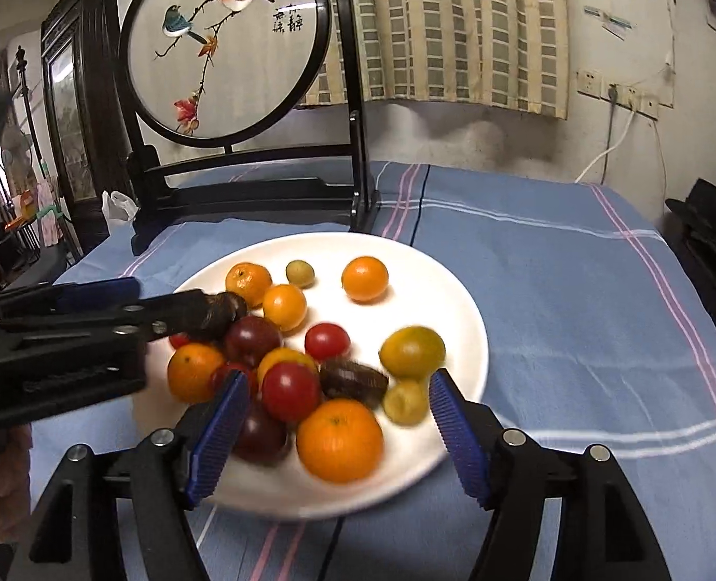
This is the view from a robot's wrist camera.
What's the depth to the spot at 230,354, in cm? 19.7 cm
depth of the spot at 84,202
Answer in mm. 1179 mm
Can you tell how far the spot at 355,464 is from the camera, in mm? 135 mm
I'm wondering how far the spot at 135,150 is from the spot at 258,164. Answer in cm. 29.1 cm
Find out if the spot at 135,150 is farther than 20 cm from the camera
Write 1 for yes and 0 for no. 1
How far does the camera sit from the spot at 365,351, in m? 0.230 m
